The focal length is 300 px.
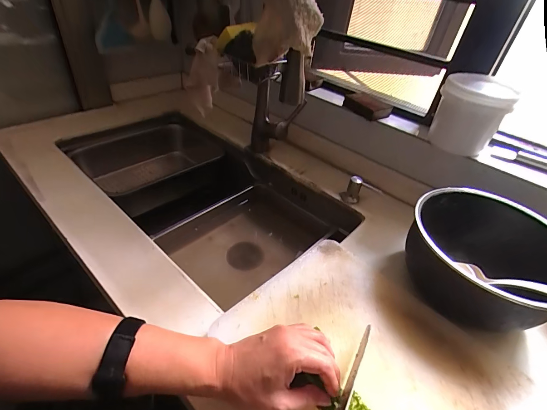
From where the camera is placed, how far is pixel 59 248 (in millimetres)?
891

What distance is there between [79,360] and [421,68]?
1312mm

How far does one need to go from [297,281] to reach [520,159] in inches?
20.63

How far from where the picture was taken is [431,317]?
456 mm

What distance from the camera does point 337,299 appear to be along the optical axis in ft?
1.476

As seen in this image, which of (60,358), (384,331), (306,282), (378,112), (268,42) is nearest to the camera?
(60,358)

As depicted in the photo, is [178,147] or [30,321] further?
[178,147]

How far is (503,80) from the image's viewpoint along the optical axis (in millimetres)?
620

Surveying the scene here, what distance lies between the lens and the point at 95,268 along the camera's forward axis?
0.478 metres

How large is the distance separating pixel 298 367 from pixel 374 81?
1128 mm

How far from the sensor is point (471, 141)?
0.585 m

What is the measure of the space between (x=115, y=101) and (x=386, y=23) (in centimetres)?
89.6

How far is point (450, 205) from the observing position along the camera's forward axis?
542 millimetres

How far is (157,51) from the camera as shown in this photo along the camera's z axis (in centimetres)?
85.7

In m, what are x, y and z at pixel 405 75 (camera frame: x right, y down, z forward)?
(0.511, -0.503, 1.169)

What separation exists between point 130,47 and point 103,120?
22.9cm

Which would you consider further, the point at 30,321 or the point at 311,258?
the point at 311,258

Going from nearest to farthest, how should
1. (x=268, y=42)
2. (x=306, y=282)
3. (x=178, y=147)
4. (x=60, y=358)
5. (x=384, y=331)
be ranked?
1. (x=60, y=358)
2. (x=384, y=331)
3. (x=306, y=282)
4. (x=268, y=42)
5. (x=178, y=147)

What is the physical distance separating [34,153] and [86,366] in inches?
24.27

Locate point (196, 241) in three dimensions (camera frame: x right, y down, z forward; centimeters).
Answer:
(-17.9, 8.4, 70.5)

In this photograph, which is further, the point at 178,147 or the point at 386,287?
the point at 178,147

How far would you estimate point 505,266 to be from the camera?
1.751 feet

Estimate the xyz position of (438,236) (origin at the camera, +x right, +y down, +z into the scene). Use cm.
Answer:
(30.6, 5.9, 56.0)
